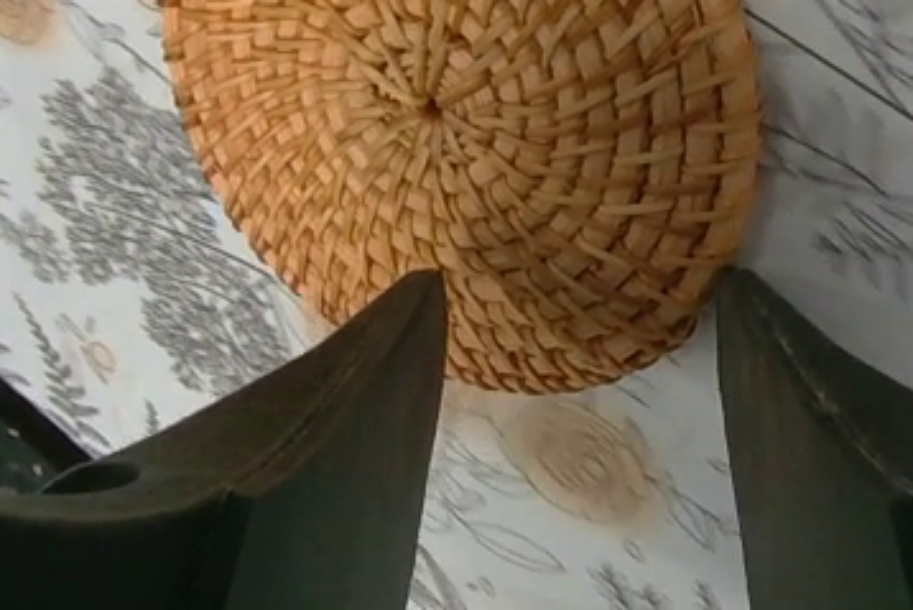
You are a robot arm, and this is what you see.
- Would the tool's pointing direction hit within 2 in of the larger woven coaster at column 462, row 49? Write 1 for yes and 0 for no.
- 1
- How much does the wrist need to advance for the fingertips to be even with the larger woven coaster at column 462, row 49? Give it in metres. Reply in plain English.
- Ignoring sideways offset, the larger woven coaster at column 462, row 49 is ahead of the fingertips along the gripper's axis by 0.028 m.
